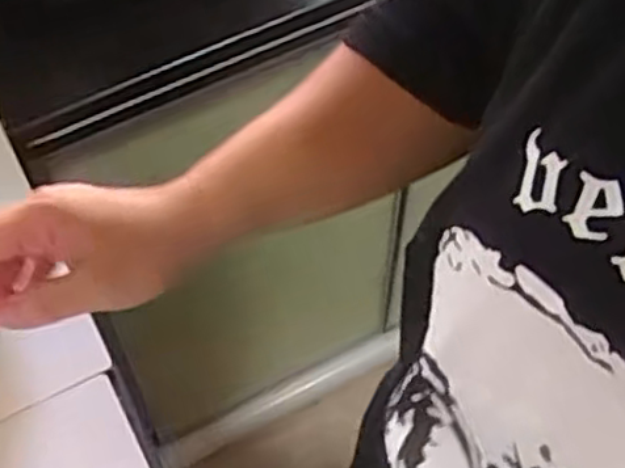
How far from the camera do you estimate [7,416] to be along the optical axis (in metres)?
0.48

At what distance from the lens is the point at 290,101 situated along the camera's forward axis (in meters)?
0.40

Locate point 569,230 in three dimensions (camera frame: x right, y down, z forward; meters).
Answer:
(0.066, -0.001, 0.229)

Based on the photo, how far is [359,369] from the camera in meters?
1.30

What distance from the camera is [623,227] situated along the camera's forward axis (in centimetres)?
21.6

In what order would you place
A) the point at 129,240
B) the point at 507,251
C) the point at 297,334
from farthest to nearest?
the point at 297,334
the point at 129,240
the point at 507,251

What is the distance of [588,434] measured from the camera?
228 mm

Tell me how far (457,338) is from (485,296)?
0.02 m

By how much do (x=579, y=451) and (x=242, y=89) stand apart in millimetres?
575

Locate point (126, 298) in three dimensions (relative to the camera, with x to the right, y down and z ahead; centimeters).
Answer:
(-8.2, 2.8, 37.3)

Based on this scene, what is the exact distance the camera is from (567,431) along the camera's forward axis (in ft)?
0.77

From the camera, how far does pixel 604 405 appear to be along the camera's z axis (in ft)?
0.73

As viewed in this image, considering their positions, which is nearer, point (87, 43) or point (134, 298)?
point (134, 298)

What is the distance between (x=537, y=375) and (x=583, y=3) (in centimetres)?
16.7

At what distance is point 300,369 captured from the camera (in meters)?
1.27

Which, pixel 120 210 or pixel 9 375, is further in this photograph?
pixel 9 375

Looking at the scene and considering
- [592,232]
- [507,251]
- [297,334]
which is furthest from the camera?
[297,334]

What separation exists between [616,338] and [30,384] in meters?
0.36

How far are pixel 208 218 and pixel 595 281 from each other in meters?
0.20

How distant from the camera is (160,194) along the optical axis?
1.273ft

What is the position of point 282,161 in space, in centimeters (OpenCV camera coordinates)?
(-1.4, -3.2, 38.5)

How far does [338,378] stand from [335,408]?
0.149 ft

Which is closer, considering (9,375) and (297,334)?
(9,375)
